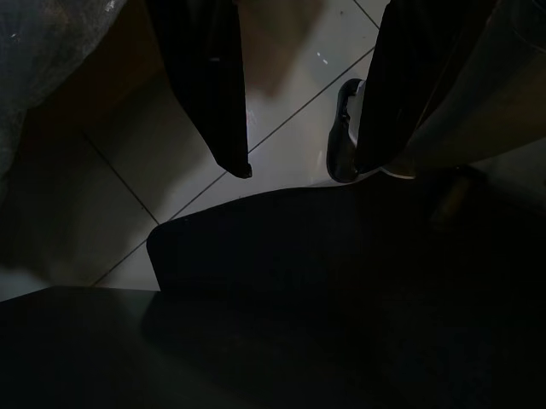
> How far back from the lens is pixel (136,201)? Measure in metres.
0.627 metres, roughly.
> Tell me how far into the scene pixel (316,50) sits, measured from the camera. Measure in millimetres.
Pixel (316,50) sits about 601 millimetres away.
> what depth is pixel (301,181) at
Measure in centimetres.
About 62.1 centimetres from the camera.
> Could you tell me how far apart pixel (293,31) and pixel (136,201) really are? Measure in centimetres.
Around 42.2 centimetres.
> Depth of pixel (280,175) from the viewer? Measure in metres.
Roughly 0.619 metres from the viewpoint.
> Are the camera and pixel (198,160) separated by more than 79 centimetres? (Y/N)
N
